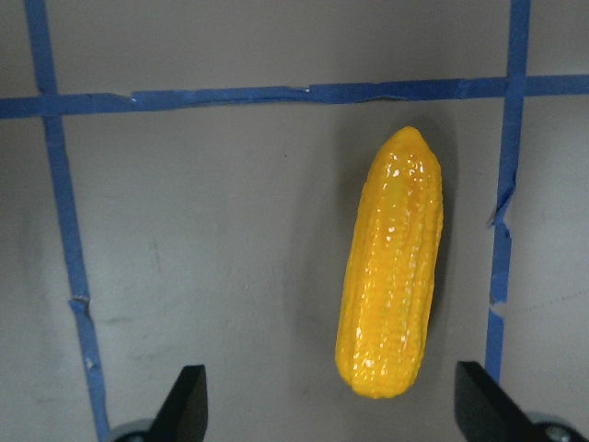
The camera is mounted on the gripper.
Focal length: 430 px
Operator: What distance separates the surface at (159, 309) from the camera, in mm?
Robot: It's 240 mm away.
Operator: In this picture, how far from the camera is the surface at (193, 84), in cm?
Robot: Depth: 21.0 cm.
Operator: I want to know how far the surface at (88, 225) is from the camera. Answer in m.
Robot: Estimated at 0.227 m.
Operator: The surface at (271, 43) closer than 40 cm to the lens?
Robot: yes
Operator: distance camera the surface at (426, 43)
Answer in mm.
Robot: Around 209 mm.
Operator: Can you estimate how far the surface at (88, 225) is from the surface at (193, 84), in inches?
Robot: Best guess: 3.7 in.
